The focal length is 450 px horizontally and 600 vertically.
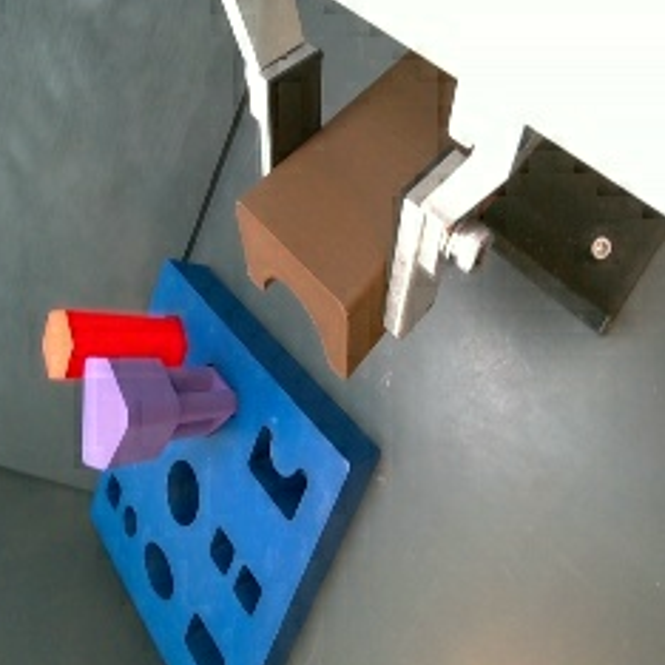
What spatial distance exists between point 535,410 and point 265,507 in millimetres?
195

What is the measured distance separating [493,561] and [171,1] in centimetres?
41.6

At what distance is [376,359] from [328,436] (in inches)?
2.46

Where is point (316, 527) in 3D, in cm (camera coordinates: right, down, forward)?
(-1.1, 10.2, 30.9)

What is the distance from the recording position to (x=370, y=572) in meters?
0.342

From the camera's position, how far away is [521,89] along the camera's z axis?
0.071 m

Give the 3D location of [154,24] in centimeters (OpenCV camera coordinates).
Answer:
(-15.4, -20.1, 37.9)

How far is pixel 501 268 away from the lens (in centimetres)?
29.8

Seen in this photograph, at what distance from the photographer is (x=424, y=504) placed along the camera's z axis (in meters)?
0.321

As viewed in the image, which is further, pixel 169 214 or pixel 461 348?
pixel 169 214

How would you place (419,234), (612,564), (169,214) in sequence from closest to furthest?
(419,234), (612,564), (169,214)

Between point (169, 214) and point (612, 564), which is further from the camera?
point (169, 214)

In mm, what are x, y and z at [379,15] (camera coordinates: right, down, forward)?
(9, -45, 83)

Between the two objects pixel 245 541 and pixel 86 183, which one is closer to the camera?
pixel 245 541

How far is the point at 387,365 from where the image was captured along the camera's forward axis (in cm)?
33.9

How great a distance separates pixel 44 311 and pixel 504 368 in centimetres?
43.4

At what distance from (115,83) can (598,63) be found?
42.2 cm

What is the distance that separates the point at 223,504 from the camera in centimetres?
35.6

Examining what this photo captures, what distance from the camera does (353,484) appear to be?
317 millimetres

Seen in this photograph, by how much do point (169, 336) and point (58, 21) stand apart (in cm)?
22.2

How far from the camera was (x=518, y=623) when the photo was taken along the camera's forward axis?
0.942ft

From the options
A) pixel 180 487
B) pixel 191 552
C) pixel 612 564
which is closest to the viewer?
pixel 612 564

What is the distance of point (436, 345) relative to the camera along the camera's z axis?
32.0 cm
